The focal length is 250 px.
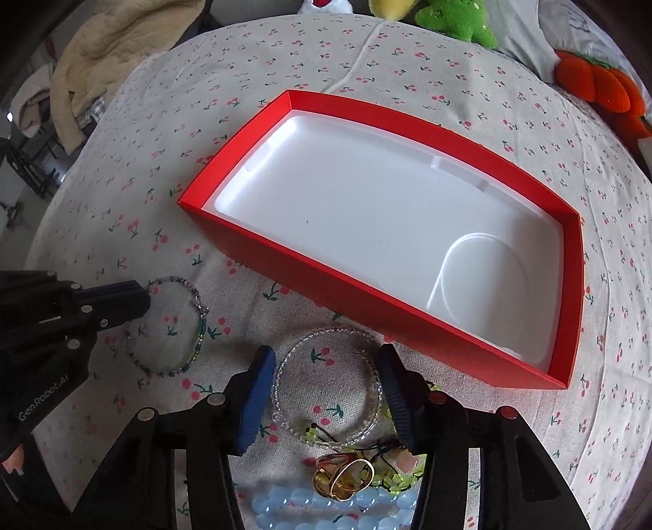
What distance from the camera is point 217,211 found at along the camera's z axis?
0.103 m

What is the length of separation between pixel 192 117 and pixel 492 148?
0.926 feet

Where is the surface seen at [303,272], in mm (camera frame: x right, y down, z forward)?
(-8, -5, 88)

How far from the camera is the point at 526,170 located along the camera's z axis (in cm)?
14.9

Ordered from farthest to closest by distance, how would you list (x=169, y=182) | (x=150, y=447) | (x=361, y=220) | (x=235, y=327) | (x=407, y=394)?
1. (x=169, y=182)
2. (x=235, y=327)
3. (x=361, y=220)
4. (x=407, y=394)
5. (x=150, y=447)

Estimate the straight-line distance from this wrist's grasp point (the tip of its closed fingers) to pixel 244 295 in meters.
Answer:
0.056

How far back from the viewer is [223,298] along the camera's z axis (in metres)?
0.132

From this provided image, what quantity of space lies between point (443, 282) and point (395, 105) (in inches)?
6.46

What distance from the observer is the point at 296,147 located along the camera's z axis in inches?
4.68

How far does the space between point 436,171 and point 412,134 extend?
2.3cm

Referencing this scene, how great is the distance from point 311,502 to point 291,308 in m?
0.105

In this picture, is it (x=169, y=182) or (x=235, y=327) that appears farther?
(x=169, y=182)

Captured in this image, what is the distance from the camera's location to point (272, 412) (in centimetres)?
11.1

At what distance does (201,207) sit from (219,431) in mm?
92

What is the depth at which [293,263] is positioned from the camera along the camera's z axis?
84 millimetres

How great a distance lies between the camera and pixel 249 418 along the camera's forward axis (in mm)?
74

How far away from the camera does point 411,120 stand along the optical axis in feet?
0.324

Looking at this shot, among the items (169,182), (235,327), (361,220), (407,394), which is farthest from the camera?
(169,182)

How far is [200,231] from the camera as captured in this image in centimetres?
14.2

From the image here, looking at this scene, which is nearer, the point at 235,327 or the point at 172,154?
the point at 235,327

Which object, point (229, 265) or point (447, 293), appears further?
point (229, 265)

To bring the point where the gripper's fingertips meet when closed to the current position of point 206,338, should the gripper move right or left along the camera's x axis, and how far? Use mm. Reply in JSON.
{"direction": "left", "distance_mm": 67}

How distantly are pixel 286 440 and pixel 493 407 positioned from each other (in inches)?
4.35

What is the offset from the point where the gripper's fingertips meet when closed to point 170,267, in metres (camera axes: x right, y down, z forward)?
(-0.099, -0.049, 0.005)

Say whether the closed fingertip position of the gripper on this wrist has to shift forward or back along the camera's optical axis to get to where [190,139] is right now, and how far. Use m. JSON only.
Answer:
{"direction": "forward", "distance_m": 0.045}

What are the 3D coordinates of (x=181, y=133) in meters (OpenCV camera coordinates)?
(-0.142, -0.149, 0.180)

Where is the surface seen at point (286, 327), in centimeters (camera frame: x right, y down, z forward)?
(-2.1, 2.1, 12.6)
